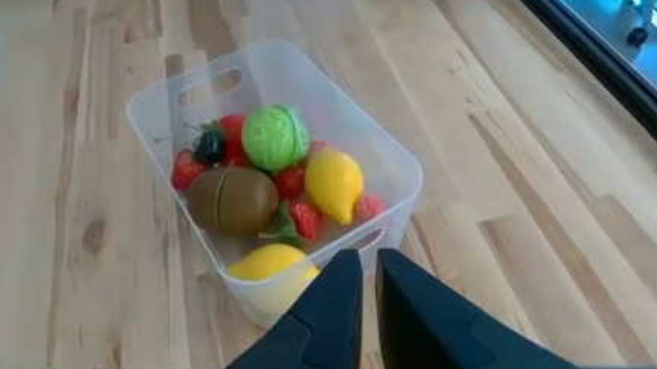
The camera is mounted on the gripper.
1. The tupperware at (194, 79) from pixel (513, 126), distance in metres?
about 0.279 m
2. What's the spatial distance between pixel (202, 229) and the produce at (262, 183) in metres?
about 0.068 m
3. What's the camera depth reading for the tupperware at (194, 79) in metres?
about 0.385 m
4. The produce at (262, 183): less than 0.2 m from camera? True or false?
false
5. Pixel (280, 363) and pixel (110, 97): which is further from the camera?
pixel (110, 97)
6. In this image, which is closer: pixel (463, 77) or pixel (202, 229)?
pixel (202, 229)
